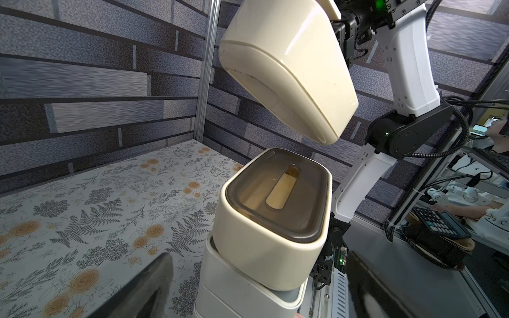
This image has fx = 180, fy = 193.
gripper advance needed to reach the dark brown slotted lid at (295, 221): 2.7 inches
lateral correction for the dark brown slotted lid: 1.5 inches to the right
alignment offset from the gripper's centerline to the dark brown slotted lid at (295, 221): 1.5 inches to the right; 1.7 inches down
